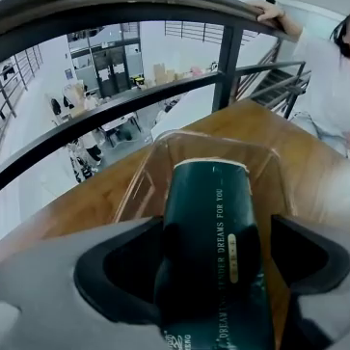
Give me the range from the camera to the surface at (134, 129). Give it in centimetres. About 553.7cm
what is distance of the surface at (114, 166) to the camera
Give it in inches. About 10.7in
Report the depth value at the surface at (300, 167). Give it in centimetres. About 22.6cm
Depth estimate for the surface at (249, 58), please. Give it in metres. About 2.528m
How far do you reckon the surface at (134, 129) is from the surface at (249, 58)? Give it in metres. About 4.610m
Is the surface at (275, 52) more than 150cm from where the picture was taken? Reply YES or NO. YES
